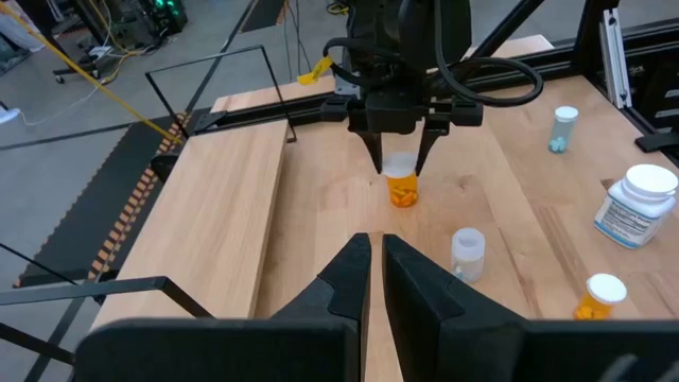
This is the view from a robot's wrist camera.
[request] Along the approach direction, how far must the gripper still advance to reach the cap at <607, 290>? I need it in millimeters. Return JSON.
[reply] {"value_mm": 145}
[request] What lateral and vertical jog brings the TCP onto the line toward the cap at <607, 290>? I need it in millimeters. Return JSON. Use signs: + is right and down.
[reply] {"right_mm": 211, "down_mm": 117}
